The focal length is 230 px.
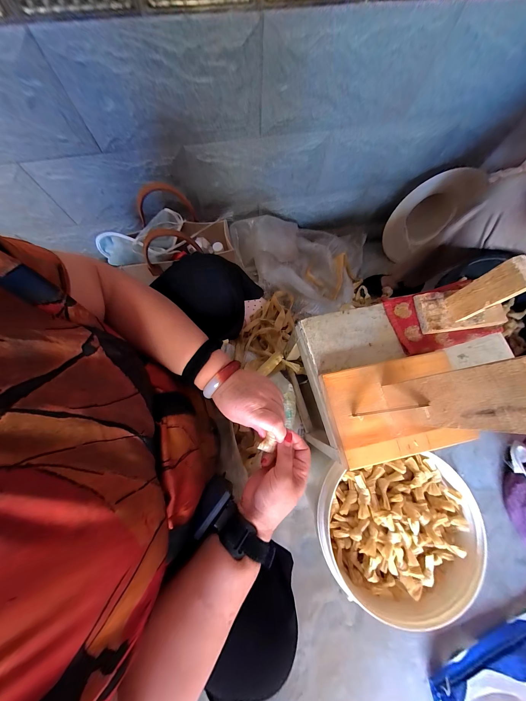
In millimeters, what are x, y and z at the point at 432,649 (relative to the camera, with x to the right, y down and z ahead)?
(471, 830, 638)

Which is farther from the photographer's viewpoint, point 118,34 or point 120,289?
point 118,34

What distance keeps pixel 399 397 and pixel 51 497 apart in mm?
372

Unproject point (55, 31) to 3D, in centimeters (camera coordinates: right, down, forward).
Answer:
(-35.1, -54.0, 38.9)

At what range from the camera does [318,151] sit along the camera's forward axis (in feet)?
2.216

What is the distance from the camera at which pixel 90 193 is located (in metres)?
0.666

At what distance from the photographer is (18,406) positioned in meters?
0.155

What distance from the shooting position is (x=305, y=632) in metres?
0.640

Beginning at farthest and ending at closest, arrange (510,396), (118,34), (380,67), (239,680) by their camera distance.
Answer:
1. (380,67)
2. (118,34)
3. (239,680)
4. (510,396)

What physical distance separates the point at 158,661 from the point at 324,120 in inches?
39.64

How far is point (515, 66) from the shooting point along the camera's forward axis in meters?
0.582

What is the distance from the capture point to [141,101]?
1.626 ft

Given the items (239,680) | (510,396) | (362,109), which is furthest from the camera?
(362,109)

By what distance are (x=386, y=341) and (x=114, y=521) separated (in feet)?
1.407

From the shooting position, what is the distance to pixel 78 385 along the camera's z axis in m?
0.192

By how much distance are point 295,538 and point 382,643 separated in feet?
1.134

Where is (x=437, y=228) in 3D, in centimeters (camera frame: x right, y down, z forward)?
(69.4, -48.4, 91.4)

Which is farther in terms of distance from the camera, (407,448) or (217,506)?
(407,448)

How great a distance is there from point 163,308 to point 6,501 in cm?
23.9

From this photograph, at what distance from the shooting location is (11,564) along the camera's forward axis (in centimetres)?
13.2

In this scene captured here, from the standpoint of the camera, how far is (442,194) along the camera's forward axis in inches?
31.76

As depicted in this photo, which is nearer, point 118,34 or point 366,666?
point 118,34

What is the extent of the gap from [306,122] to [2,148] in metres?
0.722
